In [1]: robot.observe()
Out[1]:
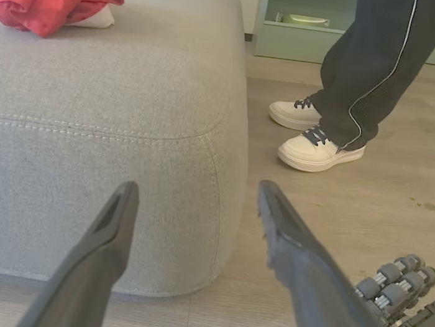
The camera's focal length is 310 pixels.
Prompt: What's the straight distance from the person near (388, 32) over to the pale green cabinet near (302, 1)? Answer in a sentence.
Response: In the real scene, the person near (388, 32) and the pale green cabinet near (302, 1) are separated by 40.0 inches, point to point.

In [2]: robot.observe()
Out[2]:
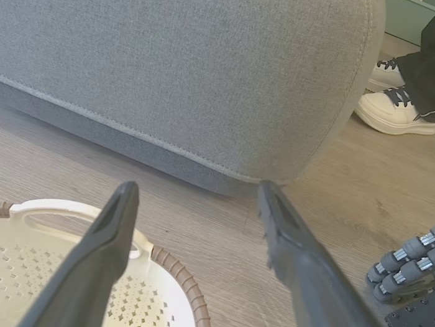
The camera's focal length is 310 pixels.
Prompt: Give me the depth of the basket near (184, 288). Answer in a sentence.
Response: Seen from the camera, the basket near (184, 288) lies at a depth of 9.0 inches.

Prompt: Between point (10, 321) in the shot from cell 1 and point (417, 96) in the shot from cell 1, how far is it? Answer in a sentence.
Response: The actual distance between point (417, 96) in the shot from cell 1 and point (10, 321) in the shot from cell 1 is close to 63.2 inches.

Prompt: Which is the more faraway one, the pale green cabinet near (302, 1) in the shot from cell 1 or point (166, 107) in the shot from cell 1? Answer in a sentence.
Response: Between the pale green cabinet near (302, 1) in the shot from cell 1 and point (166, 107) in the shot from cell 1, the object deeper in the scene is the pale green cabinet near (302, 1) in the shot from cell 1.

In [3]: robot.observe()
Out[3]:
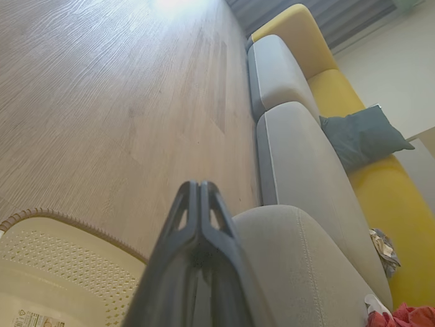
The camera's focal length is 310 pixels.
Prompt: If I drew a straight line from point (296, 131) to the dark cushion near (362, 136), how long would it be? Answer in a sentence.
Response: Measured in 3D, the distance from point (296, 131) to the dark cushion near (362, 136) is 22.3 inches.

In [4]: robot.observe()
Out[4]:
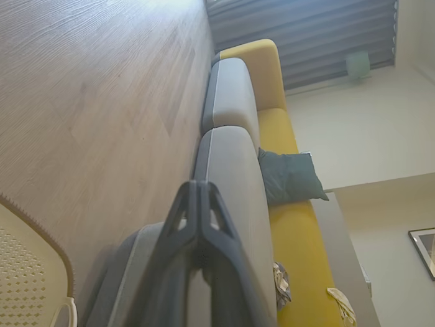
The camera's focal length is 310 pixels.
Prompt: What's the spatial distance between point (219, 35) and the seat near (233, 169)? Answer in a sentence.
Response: Taking depth into account, point (219, 35) and the seat near (233, 169) are 95.2 inches apart.

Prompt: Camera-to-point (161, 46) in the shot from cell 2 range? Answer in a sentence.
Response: In camera coordinates, point (161, 46) in the shot from cell 2 has a depth of 11.3 inches.

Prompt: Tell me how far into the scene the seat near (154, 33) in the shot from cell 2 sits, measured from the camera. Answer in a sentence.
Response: The distance between the camera and the seat near (154, 33) in the shot from cell 2 comes out to 11.1 inches.

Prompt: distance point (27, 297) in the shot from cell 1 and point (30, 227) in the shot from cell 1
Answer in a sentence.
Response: The Euclidean distance from point (27, 297) in the shot from cell 1 to point (30, 227) in the shot from cell 1 measures 9.3 inches.

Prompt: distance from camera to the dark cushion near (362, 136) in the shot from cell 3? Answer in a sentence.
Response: The depth of the dark cushion near (362, 136) in the shot from cell 3 is 74.2 inches.

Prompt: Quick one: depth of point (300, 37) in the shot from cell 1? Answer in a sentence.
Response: The distance from the camera to point (300, 37) in the shot from cell 1 is 57.8 inches.

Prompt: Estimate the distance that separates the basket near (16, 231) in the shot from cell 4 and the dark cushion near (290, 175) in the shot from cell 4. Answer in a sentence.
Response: A straight line from the basket near (16, 231) in the shot from cell 4 to the dark cushion near (290, 175) in the shot from cell 4 would be 70.8 inches long.

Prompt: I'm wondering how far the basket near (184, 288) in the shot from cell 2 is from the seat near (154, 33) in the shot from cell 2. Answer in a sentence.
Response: The real-world distance between the seat near (154, 33) in the shot from cell 2 and the basket near (184, 288) in the shot from cell 2 is approximately 8.9 inches.

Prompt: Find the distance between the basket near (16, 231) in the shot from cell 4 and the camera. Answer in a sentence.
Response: The basket near (16, 231) in the shot from cell 4 sits 16.9 inches from the camera.

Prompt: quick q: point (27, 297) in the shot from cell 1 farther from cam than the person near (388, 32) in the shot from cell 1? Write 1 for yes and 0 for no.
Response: 0

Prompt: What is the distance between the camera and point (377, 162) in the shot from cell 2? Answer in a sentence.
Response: From where the picture was taken, point (377, 162) in the shot from cell 2 is about 27.8 inches away.

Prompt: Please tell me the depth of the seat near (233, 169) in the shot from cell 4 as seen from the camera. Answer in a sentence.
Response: From the lens, the seat near (233, 169) in the shot from cell 4 is about 61.5 inches away.

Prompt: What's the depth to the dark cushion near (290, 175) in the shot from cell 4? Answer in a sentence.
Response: The camera is separated from the dark cushion near (290, 175) in the shot from cell 4 by 80.9 inches.

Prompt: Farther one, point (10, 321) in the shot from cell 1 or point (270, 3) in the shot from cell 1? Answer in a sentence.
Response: Of point (10, 321) in the shot from cell 1 and point (270, 3) in the shot from cell 1, the one with the larger depth is point (270, 3) in the shot from cell 1.

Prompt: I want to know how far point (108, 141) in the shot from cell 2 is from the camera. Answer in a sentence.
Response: The estimated depth of point (108, 141) in the shot from cell 2 from the camera is 16.5 inches.

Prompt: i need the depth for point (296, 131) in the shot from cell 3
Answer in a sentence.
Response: The camera is separated from point (296, 131) in the shot from cell 3 by 62.4 inches.

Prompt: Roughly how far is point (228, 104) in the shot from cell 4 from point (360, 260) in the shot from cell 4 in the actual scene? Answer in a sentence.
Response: Taking depth into account, point (228, 104) in the shot from cell 4 and point (360, 260) in the shot from cell 4 are 57.6 inches apart.

